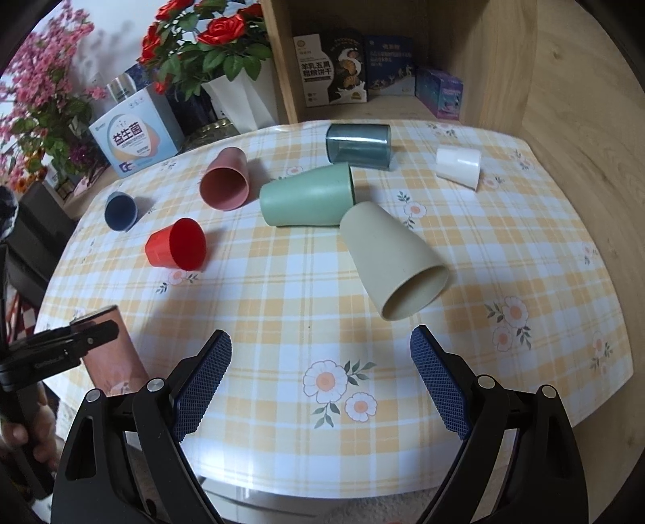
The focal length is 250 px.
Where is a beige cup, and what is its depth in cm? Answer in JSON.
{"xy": [402, 273], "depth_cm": 17.2}
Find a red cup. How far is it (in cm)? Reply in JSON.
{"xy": [177, 246], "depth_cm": 25.3}
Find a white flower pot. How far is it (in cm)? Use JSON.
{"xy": [249, 104], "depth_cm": 40.6}
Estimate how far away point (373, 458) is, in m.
0.154
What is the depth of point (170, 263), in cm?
25.3
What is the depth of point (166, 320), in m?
0.250
